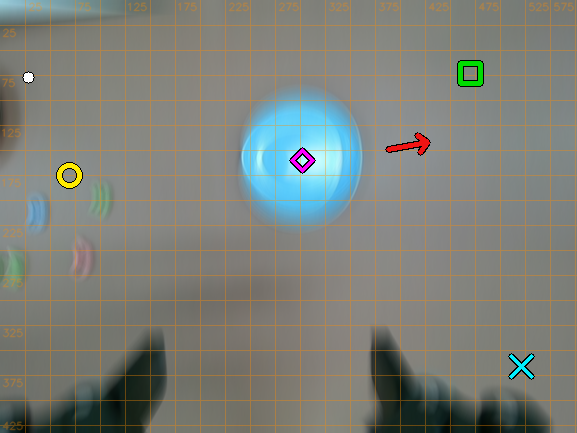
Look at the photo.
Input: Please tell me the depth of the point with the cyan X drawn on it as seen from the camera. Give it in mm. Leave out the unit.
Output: 615
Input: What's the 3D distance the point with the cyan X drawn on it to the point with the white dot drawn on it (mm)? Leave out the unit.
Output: 1000
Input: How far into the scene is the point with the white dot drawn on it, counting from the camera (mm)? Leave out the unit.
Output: 594
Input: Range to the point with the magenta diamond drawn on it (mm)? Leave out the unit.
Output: 589
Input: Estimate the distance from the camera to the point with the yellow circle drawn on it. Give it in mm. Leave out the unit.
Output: 605
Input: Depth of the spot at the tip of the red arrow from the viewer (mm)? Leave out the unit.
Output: 589
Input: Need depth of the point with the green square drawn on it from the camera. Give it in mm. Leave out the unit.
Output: 579
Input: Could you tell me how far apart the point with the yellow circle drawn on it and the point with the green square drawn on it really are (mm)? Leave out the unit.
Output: 707
